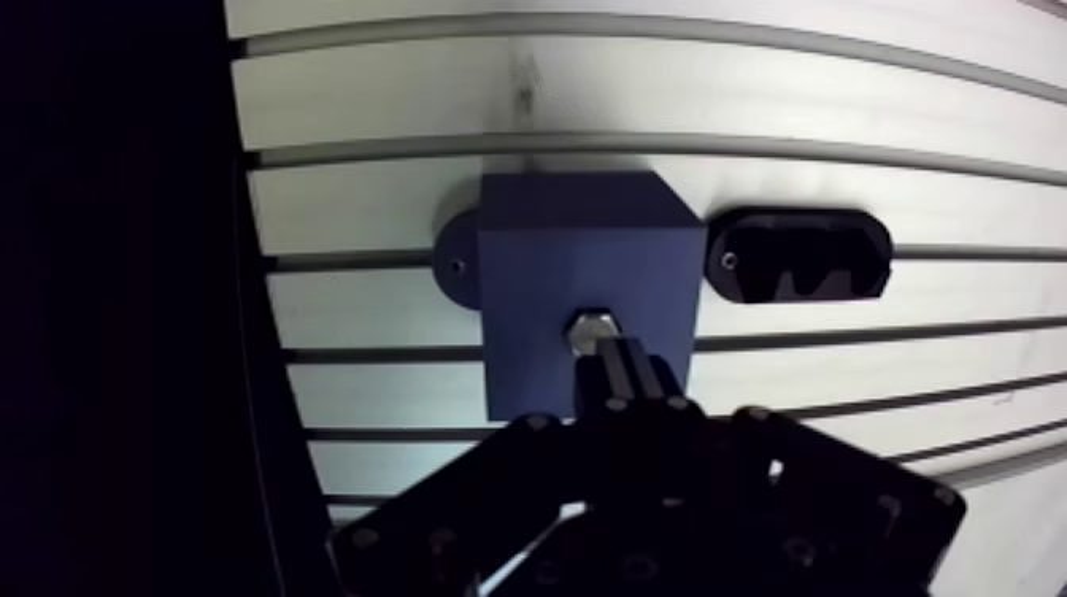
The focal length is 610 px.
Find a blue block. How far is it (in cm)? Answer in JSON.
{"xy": [591, 237], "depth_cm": 19.1}
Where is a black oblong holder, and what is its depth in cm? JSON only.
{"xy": [791, 253], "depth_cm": 24.2}
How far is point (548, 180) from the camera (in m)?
0.241
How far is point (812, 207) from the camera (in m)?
0.260
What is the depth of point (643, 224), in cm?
19.4
